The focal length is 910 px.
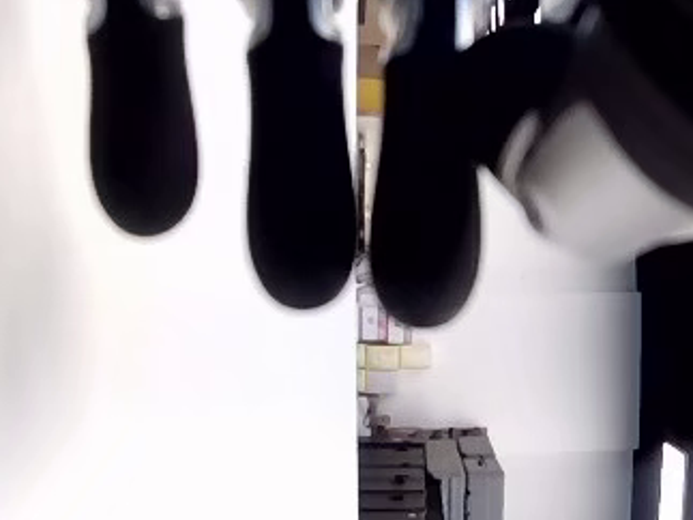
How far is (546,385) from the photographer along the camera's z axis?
383.9 cm

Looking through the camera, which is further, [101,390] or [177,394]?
[177,394]

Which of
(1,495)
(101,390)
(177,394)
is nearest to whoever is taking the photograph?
(1,495)

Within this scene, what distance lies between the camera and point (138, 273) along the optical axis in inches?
6.93

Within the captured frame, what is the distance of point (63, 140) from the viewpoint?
0.137 metres

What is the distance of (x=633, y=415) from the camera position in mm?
3812

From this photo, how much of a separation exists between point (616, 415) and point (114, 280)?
12.852 ft

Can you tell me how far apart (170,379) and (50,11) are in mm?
95

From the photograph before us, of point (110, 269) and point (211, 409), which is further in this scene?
point (211, 409)

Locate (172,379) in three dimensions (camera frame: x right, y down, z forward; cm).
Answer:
(-4.0, 2.7, 20.1)

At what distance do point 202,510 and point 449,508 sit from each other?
3218mm

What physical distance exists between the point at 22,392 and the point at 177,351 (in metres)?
0.082

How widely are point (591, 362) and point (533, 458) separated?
49.8 centimetres

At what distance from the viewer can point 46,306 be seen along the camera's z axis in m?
0.133

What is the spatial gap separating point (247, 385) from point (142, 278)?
0.104 metres

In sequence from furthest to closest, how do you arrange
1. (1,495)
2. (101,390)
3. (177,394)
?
(177,394) → (101,390) → (1,495)

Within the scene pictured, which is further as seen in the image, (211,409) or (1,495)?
(211,409)

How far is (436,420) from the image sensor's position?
3.886 m

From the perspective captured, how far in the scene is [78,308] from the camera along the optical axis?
0.145 meters

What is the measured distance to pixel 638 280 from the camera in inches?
151.96

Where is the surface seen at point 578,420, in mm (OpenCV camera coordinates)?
(1012, 708, 3832)

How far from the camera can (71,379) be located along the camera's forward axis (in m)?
0.142

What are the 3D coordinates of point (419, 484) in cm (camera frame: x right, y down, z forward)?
(26.2, 82.8, 324.7)
